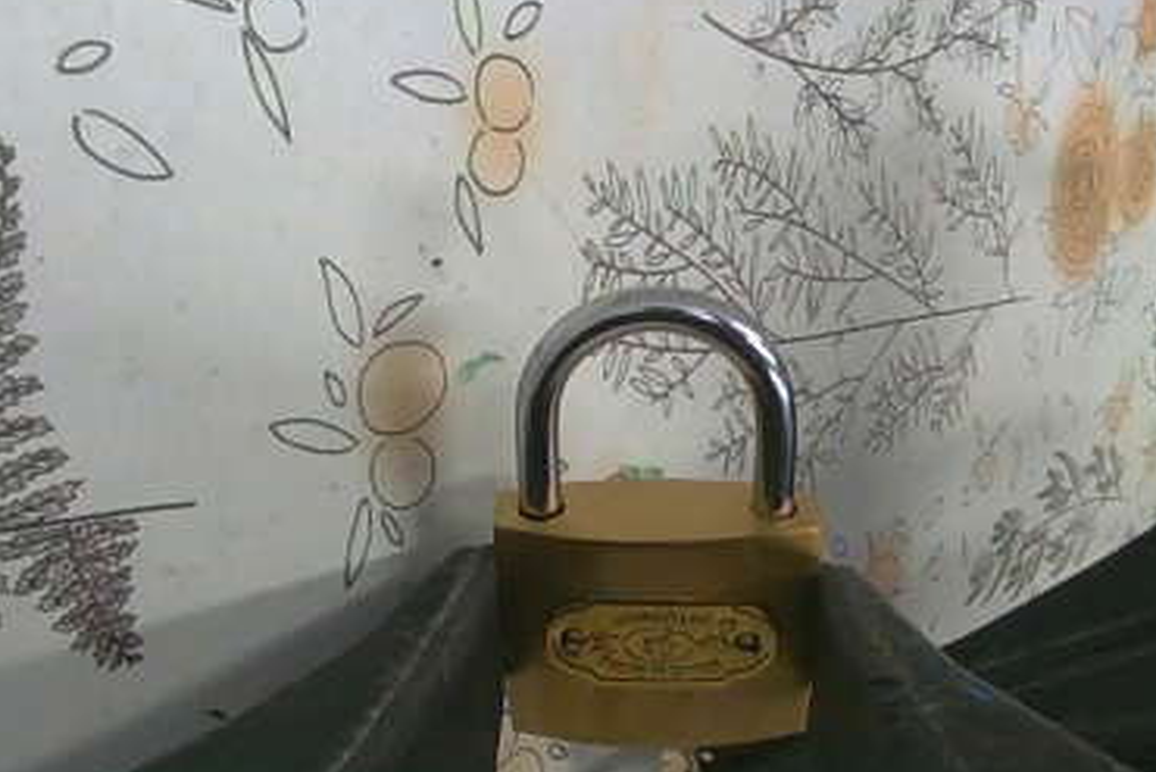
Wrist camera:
Measured side to side, is the brass padlock larger than 5.9 centimetres?
Nope.
Can you tell how far the brass padlock is from the camera?
13.6 centimetres.
